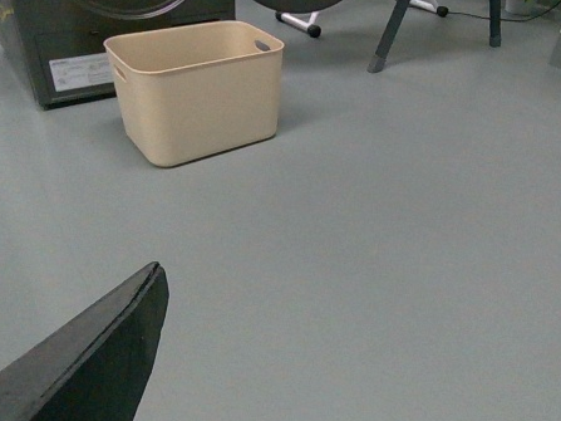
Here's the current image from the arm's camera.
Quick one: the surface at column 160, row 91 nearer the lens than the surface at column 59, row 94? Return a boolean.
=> True
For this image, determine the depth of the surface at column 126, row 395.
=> 89 millimeters.
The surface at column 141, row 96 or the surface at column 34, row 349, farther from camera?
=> The surface at column 141, row 96.
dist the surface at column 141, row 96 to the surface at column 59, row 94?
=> 416 millimeters.
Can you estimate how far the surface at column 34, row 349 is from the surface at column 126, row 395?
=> 20 millimeters.
